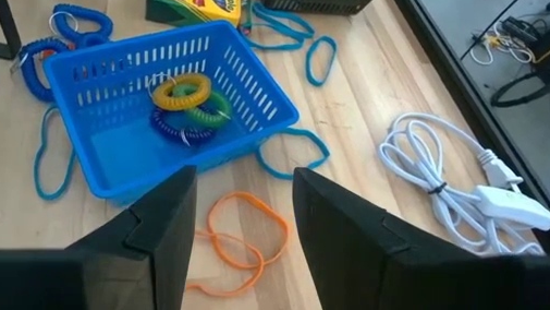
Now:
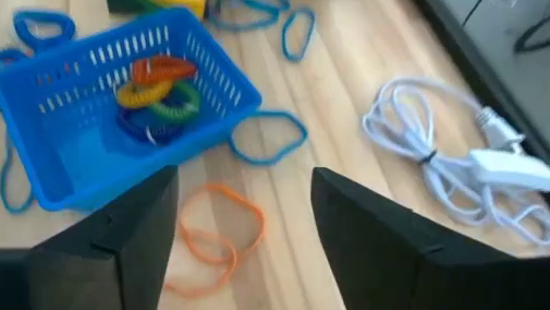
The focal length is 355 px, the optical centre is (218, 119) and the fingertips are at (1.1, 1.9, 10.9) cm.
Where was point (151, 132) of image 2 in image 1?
[186, 135]
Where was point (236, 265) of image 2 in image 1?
[262, 272]
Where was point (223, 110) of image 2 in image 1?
[254, 123]
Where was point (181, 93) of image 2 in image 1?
[215, 102]
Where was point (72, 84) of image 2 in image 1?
[113, 81]
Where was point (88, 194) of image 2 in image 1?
[127, 188]
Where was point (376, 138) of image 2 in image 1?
[391, 165]
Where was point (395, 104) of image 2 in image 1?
[410, 136]
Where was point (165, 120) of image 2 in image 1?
[200, 125]
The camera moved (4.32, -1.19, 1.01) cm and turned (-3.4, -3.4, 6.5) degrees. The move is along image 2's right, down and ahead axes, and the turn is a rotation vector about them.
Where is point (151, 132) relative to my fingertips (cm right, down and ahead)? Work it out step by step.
In image 1: (186, 135)
Lens distortion: small
Corrected for the turn = (186, 135) rotated by (3.4, 3.4, -6.5) degrees = (208, 116)
Parallax in x = 208 − 151 = 57 px
Pixels from centre = 208 − 218 = -10 px
Depth = (focal length × move right − pixels from centre × move ahead) ÷ parallax = (355 × 4.32 − (-10) × 1.01) ÷ 57 = (1533.6 − (-10.1)) ÷ 57 = 1543.7 ÷ 57 = 27.1 cm
Right of the camera = (x − centre x) × depth ÷ focal length = (151 − 218) × 27.1 ÷ 355 = -5.1 cm
Down from the camera = (y − centre y) × depth ÷ focal length = (132 − 119) × 27.1 ÷ 355 = 1.0 cm
Offset = (right, down, depth) − fingertips = (-5.1, 1.0, 27.1) − (1.1, 1.9, 10.9) = (-6.2, -0.9, 16.2) cm
Is that point where the fingertips would close? no
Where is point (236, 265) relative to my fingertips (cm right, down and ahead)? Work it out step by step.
In image 1: (262, 272)
Lens distortion: small
Corrected for the turn = (262, 272) rotated by (3.4, 3.4, -6.5) degrees = (298, 242)
Parallax in x = 298 − 236 = 62 px
Pixels from centre = 298 − 218 = 80 px
Depth = (focal length × move right − pixels from centre × move ahead) ÷ parallax = (355 × 4.32 − 80 × 1.01) ÷ 62 = (1533.6 − 80.8) ÷ 62 = 1452.8 ÷ 62 = 23.4 cm
Right of the camera = (x − centre x) × depth ÷ focal length = (236 − 218) × 23.4 ÷ 355 = 1.2 cm
Down from the camera = (y − centre y) × depth ÷ focal length = (265 − 119) × 23.4 ÷ 355 = 9.6 cm
Offset = (right, down, depth) − fingertips = (1.2, 9.6, 23.4) − (1.1, 1.9, 10.9) = (0.1, 7.7, 12.5) cm
Is that point where the fingertips would close? no
